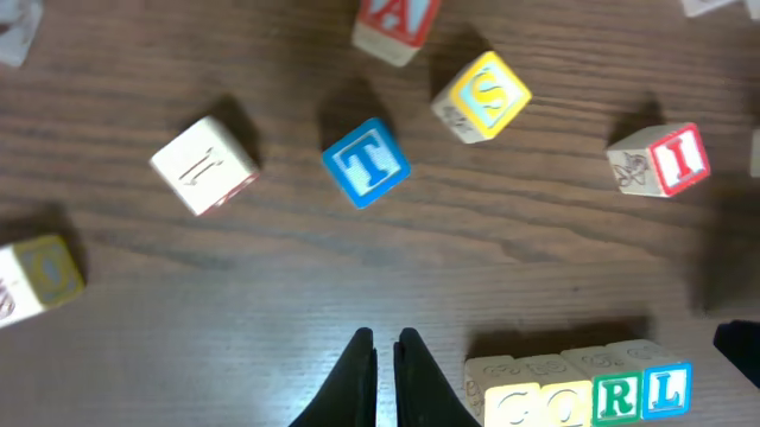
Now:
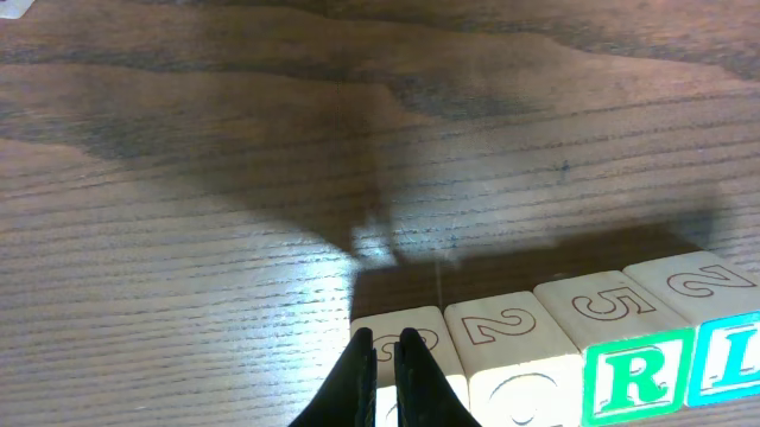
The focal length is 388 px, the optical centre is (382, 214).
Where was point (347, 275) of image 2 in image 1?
[465, 336]
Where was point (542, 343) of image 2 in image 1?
[571, 375]
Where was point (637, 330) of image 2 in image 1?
[615, 371]
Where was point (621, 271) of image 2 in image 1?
[604, 346]
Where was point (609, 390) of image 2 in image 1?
[604, 404]
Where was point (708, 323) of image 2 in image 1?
[648, 369]
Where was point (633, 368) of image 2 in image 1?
[615, 391]
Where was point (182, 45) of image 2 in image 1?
[418, 219]
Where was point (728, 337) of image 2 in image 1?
[658, 378]
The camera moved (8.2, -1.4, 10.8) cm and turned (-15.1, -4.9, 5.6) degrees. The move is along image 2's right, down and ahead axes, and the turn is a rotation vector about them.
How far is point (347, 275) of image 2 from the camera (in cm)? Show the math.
Same point in image 1: (465, 336)
Lens distortion: small
With the camera's turn undone = (465, 336) rotated by (15.1, 4.9, -5.6) degrees = (503, 222)
Shift in x = 503 - 347 = 156 px
Pixels from centre = 503 - 382 = 121 px
Depth = (focal length * move right - pixels from centre * move ahead) / shift = (388 * 8.2 - 121 * 10.8) / 156 = (3181.6 - 1306.8) / 156 = 1874.8 / 156 = 12.0 cm
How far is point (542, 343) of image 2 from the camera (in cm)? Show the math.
Same point in image 1: (571, 375)
Lens distortion: small
With the camera's turn undone = (571, 375) rotated by (15.1, 4.9, -5.6) degrees = (610, 249)
Shift in y = 249 - 343 = -94 px
Pixels from centre = 249 - 214 = 35 px
Depth = (focal length * move down - pixels from centre * move ahead) / shift = (388 * (-1.4) - 35 * 10.8) / (-94) = (-543.2 - 378) / (-94) = -921.2 / (-94) = 9.8 cm
